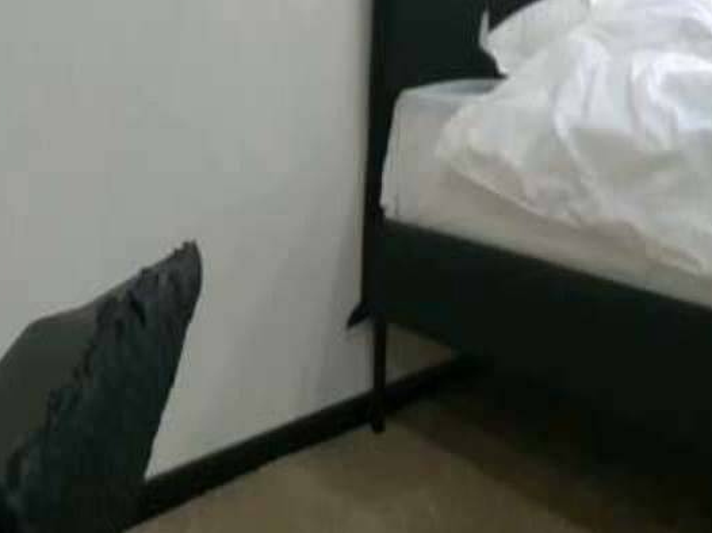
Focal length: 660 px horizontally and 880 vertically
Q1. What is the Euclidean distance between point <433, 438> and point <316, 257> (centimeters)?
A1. Around 35.1 cm.

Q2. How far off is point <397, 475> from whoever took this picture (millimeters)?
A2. Point <397, 475> sits about 1175 mm away.

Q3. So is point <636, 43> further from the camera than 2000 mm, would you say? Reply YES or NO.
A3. NO

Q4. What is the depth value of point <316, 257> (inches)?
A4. That's 48.4 in.

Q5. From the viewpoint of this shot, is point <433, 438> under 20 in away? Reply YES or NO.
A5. NO

